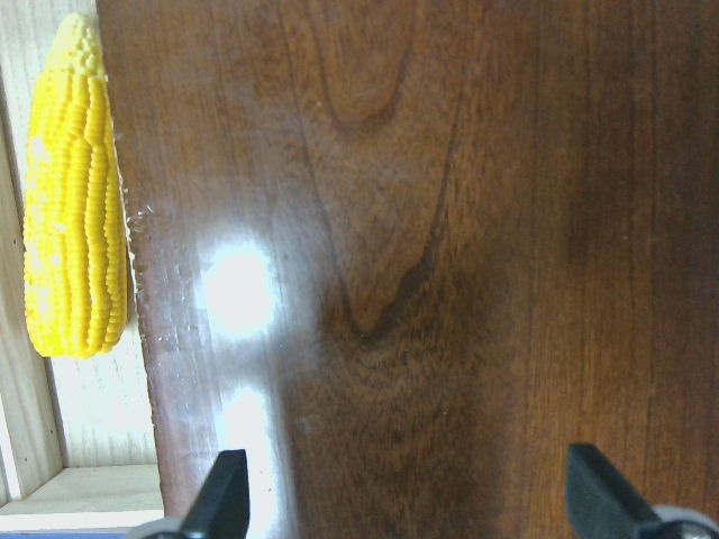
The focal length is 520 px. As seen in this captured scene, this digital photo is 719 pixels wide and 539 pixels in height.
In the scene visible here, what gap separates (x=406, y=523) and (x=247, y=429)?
0.276 ft

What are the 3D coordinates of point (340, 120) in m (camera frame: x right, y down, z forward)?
(-0.009, -0.061, 0.210)

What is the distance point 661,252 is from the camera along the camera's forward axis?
21.7 cm

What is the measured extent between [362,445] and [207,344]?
8.1cm

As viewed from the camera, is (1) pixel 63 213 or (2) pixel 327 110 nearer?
(2) pixel 327 110

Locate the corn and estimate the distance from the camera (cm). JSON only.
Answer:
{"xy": [73, 197], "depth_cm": 26.6}

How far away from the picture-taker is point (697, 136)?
0.210m

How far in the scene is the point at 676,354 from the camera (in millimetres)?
224

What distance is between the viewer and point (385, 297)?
22.1cm

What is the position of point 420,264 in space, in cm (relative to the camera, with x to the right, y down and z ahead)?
(2.4, -0.3, 21.8)

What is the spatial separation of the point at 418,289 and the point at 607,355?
8.7cm

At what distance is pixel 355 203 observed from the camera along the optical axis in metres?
0.215

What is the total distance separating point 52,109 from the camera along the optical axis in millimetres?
263

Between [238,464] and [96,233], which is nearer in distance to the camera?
[238,464]

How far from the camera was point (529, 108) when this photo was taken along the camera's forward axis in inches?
8.23

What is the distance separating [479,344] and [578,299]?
1.80 inches

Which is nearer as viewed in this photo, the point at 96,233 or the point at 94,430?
the point at 96,233

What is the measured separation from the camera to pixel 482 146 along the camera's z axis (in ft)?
0.694
